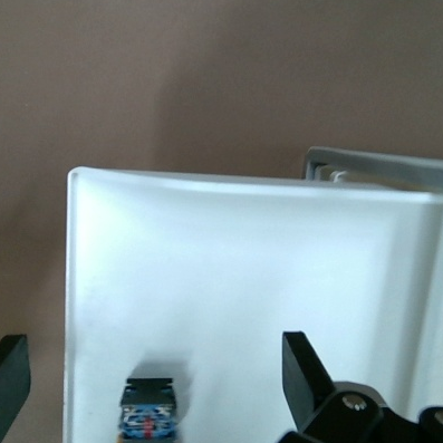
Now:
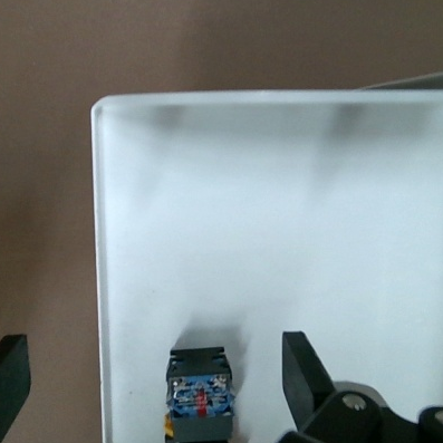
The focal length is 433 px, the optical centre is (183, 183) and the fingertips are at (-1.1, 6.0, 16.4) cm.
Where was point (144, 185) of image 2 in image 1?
[111, 239]
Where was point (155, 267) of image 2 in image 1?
[117, 307]
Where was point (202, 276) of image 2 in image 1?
[157, 317]
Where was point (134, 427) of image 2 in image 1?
out of view
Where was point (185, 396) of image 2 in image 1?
[134, 421]
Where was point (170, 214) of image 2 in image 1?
[132, 264]
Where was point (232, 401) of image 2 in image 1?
[174, 427]
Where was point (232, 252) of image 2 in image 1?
[184, 299]
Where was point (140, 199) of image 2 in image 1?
[107, 250]
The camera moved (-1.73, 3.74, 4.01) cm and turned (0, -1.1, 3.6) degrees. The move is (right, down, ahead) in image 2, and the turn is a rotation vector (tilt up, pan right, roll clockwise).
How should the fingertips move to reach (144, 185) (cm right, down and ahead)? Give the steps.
Match in image 1: (111, 239)
Lens distortion: small
Without the rotation = (111, 239) rotated by (0, 1.1, -3.6) degrees = (123, 243)
Disparity in y = 243 - 185 = 58 px
Pixels from centre = 243 - 183 = 60 px
Depth = (focal length × move down - pixels from centre × move ahead) / disparity = (433 × 3.74 - 60 × 4.01) / 58 = (1619.42 - 240.6) / 58 = 1378.82 / 58 = 23.8 cm
Right of the camera = (x - centre x) × depth / focal length = (144 - 183) × 23.8 / 433 = -2.1 cm
Down from the camera = (y - centre y) × depth / focal length = (185 - 183) × 23.8 / 433 = 0.1 cm
Offset = (right, down, depth) - fingertips = (-2.1, 0.1, 23.8) - (-1.1, 6.0, 16.4) = (-1.0, -5.9, 7.4) cm
Between the fingers? no
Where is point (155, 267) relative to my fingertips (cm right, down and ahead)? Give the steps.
Match in image 1: (117, 307)
Lens distortion: small
Without the rotation = (117, 307) rotated by (0, 1.1, -3.6) degrees = (133, 310)
Disparity in y = 310 - 267 = 43 px
Pixels from centre = 310 - 183 = 127 px
Depth = (focal length × move down - pixels from centre × move ahead) / disparity = (433 × 3.74 - 127 × 4.01) / 43 = (1619.42 - 509.27) / 43 = 1110.15 / 43 = 25.8 cm
Right of the camera = (x - centre x) × depth / focal length = (155 - 183) × 25.8 / 433 = -1.7 cm
Down from the camera = (y - centre y) × depth / focal length = (267 - 183) × 25.8 / 433 = 5.0 cm
Offset = (right, down, depth) - fingertips = (-1.7, 5.0, 25.8) - (-1.1, 6.0, 16.4) = (-0.6, -1.0, 9.4) cm
Between the fingers? no
